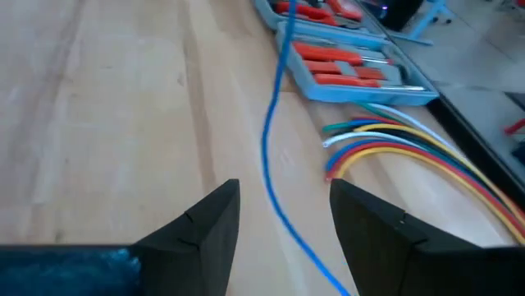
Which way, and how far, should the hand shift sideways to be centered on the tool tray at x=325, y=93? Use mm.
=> right: 55 millimeters
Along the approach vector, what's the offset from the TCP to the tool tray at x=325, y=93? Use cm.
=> 17.8 centimeters
